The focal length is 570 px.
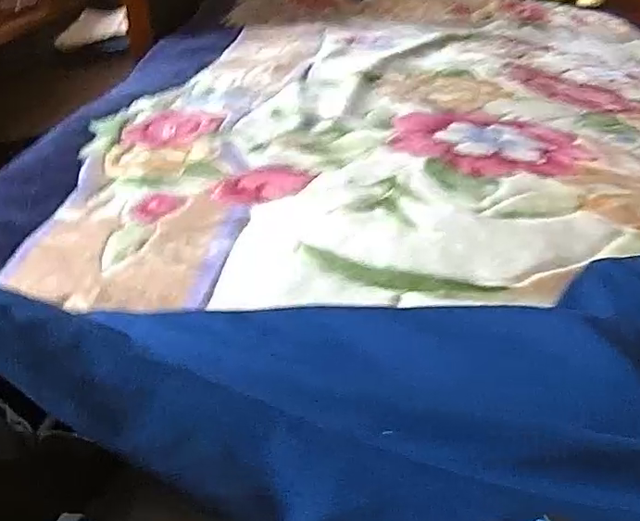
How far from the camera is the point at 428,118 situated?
1.861 ft

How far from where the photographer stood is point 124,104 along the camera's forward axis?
2.131ft

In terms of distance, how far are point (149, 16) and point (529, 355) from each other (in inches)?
38.45

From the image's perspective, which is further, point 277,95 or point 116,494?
point 277,95

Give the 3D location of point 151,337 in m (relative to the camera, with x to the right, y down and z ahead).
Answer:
(-0.075, 0.033, 0.247)

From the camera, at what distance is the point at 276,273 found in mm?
324

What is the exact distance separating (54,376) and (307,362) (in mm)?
98

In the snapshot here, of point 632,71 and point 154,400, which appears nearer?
point 154,400

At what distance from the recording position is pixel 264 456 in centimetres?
16.2

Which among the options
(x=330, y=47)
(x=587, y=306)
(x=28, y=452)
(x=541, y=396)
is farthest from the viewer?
(x=330, y=47)

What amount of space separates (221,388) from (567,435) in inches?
4.63

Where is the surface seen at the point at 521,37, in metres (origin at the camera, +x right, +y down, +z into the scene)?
(0.406, -0.472, 1.068)

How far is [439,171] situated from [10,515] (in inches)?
15.52

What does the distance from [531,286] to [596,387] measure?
0.126 meters

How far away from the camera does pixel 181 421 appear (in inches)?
6.49

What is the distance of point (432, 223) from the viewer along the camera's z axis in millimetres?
371

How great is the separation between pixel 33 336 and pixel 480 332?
168 millimetres

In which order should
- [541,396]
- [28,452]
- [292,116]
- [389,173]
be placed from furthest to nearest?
[292,116]
[389,173]
[541,396]
[28,452]

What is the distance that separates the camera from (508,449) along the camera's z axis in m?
0.175

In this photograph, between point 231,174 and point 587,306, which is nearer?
point 587,306

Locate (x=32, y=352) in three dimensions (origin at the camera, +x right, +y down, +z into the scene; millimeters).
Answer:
(-92, 26, 165)

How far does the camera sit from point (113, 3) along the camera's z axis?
4.662 feet

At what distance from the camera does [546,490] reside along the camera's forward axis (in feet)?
0.516
